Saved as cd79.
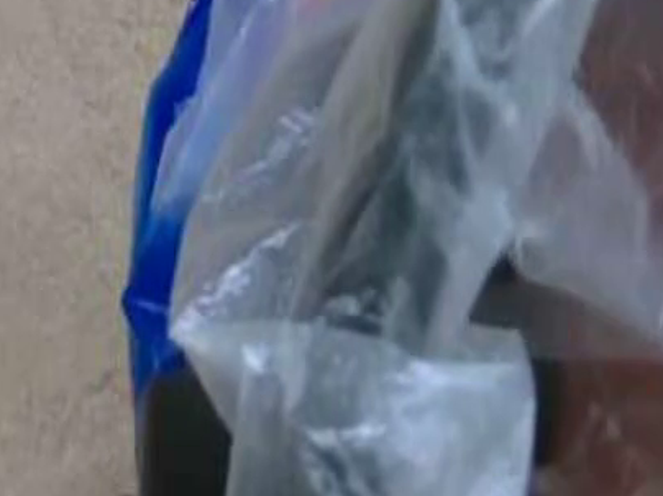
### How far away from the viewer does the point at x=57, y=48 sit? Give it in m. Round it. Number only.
0.41

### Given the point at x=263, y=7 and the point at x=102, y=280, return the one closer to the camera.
point at x=263, y=7

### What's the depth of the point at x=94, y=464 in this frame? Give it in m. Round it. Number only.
0.41

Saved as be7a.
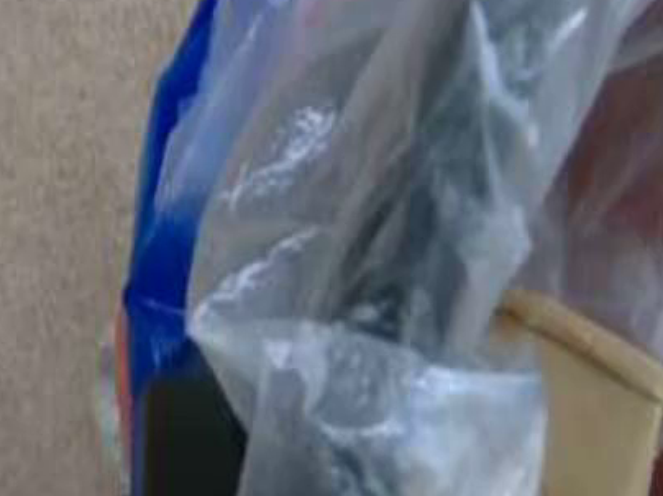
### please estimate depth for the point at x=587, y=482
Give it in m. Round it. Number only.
0.17

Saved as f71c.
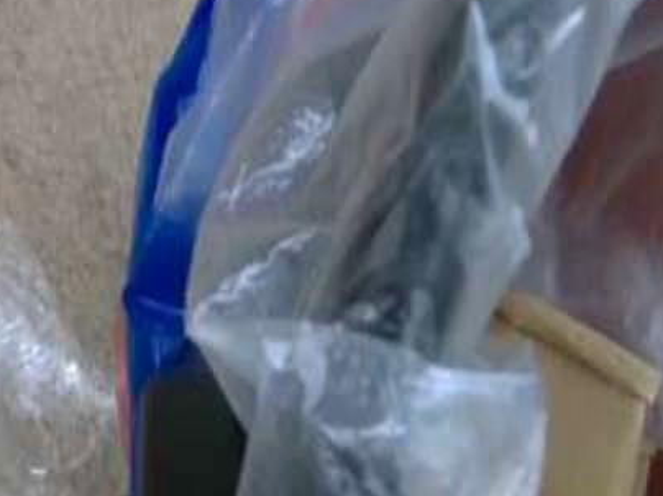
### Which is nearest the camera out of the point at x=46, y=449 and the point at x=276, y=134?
point at x=276, y=134

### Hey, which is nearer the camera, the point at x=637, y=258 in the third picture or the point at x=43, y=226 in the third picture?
point at x=637, y=258 in the third picture

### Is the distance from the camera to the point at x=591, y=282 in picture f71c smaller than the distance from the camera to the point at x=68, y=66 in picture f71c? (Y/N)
Y

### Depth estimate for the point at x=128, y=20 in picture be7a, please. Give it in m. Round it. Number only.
0.43

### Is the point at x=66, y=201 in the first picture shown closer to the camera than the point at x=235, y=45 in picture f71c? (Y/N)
N

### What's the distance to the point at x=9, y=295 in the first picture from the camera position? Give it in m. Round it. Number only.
0.39

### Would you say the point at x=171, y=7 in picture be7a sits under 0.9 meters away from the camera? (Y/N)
Y

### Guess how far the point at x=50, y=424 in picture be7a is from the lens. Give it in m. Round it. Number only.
0.37

